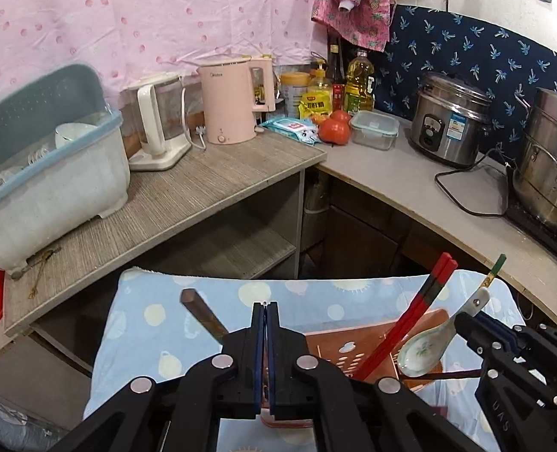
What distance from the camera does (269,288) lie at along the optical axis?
0.380 m

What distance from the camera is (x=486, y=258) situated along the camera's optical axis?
1.324 feet

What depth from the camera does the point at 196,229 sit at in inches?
36.69

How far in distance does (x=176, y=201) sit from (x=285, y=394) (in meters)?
0.477

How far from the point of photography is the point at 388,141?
2.300 ft

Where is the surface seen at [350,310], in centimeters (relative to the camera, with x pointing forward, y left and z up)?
(35.1, -10.4, -11.9)

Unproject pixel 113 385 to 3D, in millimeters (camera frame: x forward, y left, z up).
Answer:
(257, 223, -215)

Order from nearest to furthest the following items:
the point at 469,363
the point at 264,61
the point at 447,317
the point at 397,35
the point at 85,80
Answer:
the point at 447,317 → the point at 469,363 → the point at 85,80 → the point at 264,61 → the point at 397,35

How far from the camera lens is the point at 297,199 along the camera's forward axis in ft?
2.464

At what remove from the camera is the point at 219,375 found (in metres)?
0.066

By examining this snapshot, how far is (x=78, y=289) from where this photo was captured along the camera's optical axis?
332 millimetres

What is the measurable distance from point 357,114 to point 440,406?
0.808 metres

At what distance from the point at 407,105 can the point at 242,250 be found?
916 millimetres

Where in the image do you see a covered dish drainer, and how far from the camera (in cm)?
(47, 169), 29.7 cm

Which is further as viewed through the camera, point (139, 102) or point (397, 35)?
point (397, 35)

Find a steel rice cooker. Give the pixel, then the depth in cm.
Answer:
[451, 120], 57.9 cm

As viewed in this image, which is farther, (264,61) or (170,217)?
(264,61)

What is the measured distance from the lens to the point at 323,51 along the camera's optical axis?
2.909 ft

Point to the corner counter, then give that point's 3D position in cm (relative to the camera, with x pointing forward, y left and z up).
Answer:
(402, 186), at (58.0, -29.8, 9.7)

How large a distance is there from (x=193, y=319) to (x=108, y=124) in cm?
35.3
